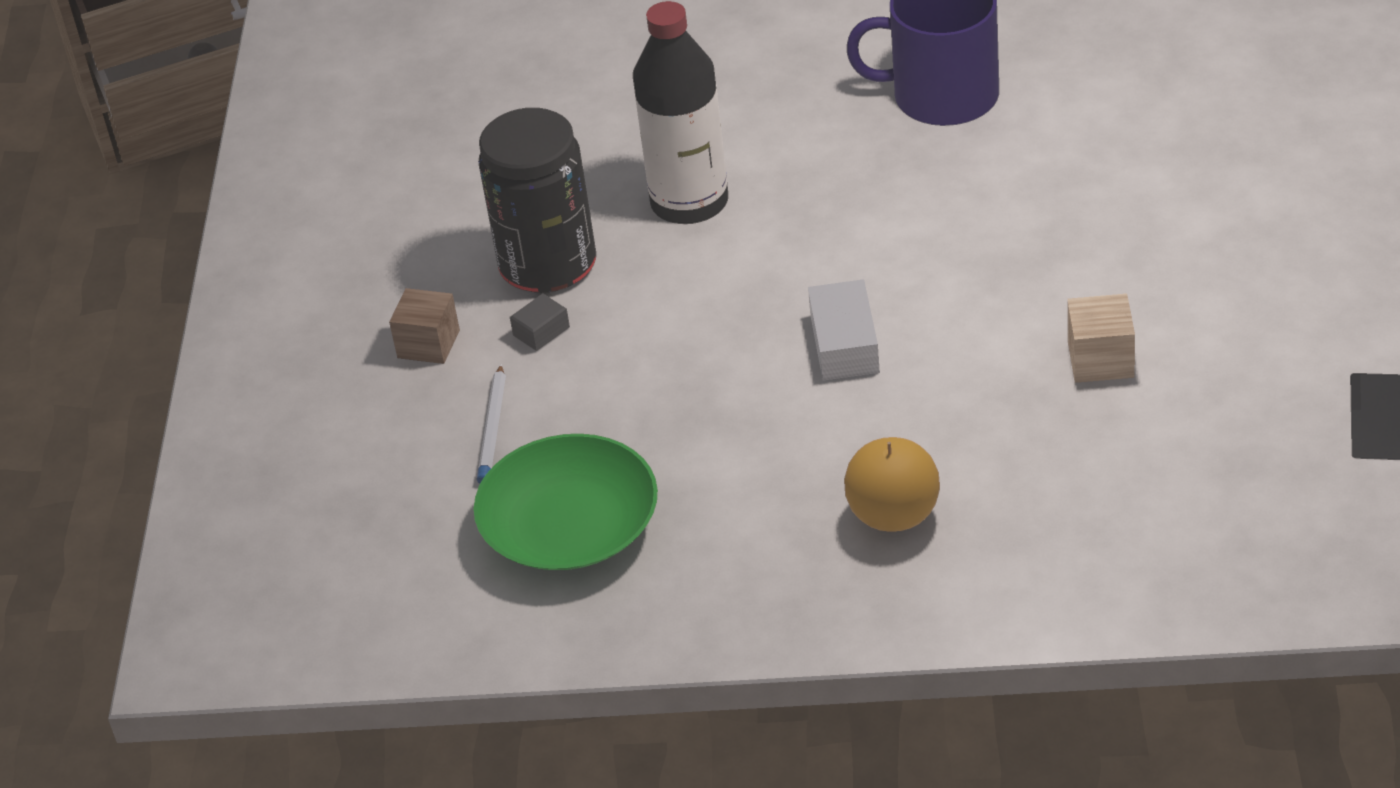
Question: closer one? pixel x=901, y=762 / the bottle located at x=679, y=121
Reply in plain English.
Answer: Looks like the bottle located at x=679, y=121.

Question: How far apart are the bottle located at x=679, y=121 and the pencil located at x=491, y=423 in real space, point to point? Reply in plain English.
Answer: 28 cm

Question: Measure the straight-line distance from the block located at x=424, y=326 to the bowl located at x=565, y=501. Reply in plain English.
Answer: 19 cm

Question: is the camera less than 400 cm away from the block located at x=424, y=326
Write 1 for yes and 0 for no.
Answer: 1

